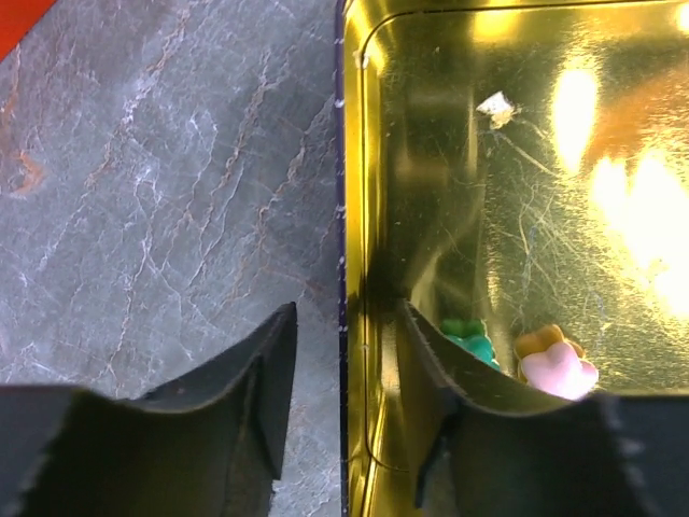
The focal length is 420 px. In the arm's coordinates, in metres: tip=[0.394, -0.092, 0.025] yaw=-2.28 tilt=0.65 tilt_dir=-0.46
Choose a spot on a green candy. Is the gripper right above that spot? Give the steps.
Green candy: pixel (473, 340)
Where the gripper would land: (351, 303)
Offset right in the picture ≈ 0.045 m
Offset up in the picture ≈ -0.011 m
Picture right, in the arm's axes = (cos(yaw), sin(yaw)) = (cos(-2.28), sin(-2.28)) = (-0.651, -0.759)
Picture up, in the arm's axes = (-sin(yaw), cos(yaw)) = (0.759, -0.651)
Move = offset right · picture right + offset up · picture up = 0.045 · (-0.651, -0.759) + (-0.011) · (0.759, -0.651) = (-0.038, -0.027) m
Goal = tip + move = (0.394, -0.092) + (-0.038, -0.027) = (0.356, -0.119) m
Distance to move = √((-0.038)² + (-0.027)²) = 0.047 m
Lined up (within 0.02 m)? 0.047 ≥ 0.02, so no
